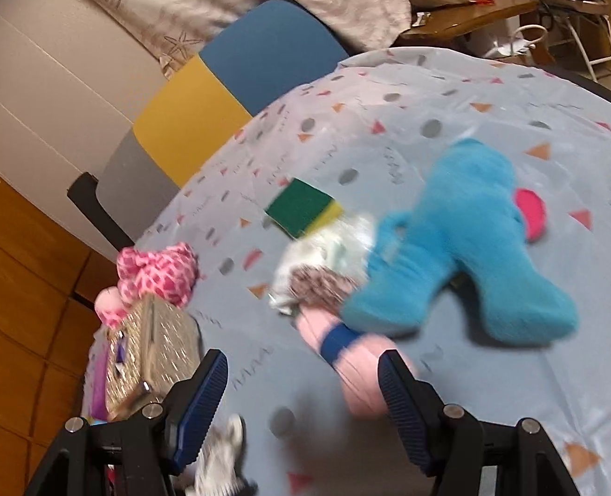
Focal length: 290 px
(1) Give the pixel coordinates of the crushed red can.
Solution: No crushed red can in view, so I can't say.
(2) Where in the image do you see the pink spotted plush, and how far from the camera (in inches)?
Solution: <159, 272>, 17 inches
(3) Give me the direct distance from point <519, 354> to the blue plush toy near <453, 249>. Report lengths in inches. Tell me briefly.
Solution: Just about 4 inches.
